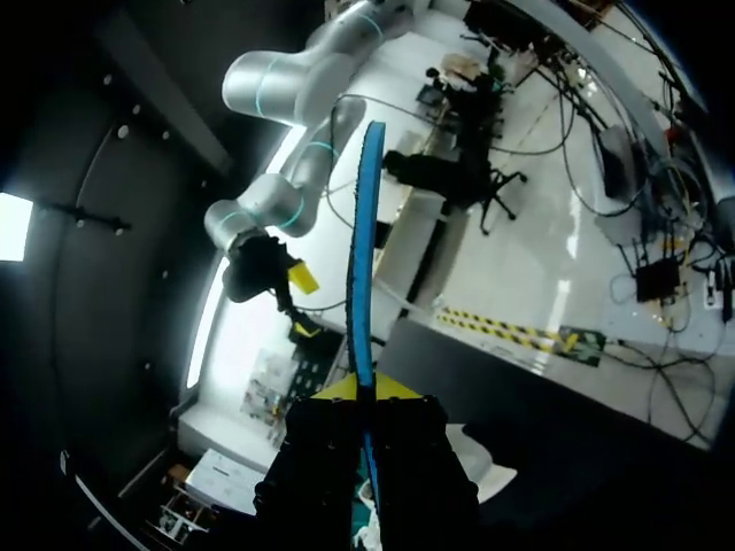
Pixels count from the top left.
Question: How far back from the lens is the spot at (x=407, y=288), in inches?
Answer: About 130.3 in

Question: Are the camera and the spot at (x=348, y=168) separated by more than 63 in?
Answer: Yes

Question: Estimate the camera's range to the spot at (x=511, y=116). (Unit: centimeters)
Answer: About 210.1 cm

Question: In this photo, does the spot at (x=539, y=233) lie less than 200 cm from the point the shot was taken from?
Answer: Yes

